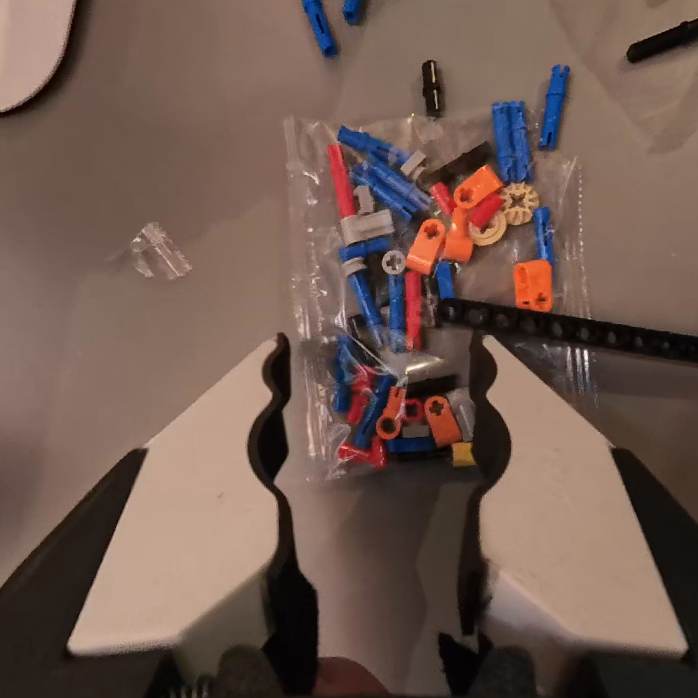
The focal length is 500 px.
Q1. Quick one: depth of the black beam located at (x=623, y=334)? (in millimeters)
A1. It's 138 mm away.

Q2. Quick one: depth of the spot at pixel (x=643, y=353)? (in millimeters)
A2. It's 138 mm away.

Q3. Quick one: depth of the spot at pixel (x=185, y=310)? (in millimeters)
A3. It's 169 mm away.

Q4. Quick one: depth of the spot at pixel (x=340, y=165)? (in millimeters)
A4. It's 161 mm away.

Q5. Quick one: depth of the spot at pixel (x=383, y=192)? (in millimeters)
A5. It's 158 mm away.

Q6. Quick one: depth of the spot at pixel (x=191, y=324)? (in millimeters)
A6. It's 169 mm away.

Q7. Camera distance of the spot at pixel (x=181, y=520)? (in millimeters)
A7. Somewhere near 77 mm.

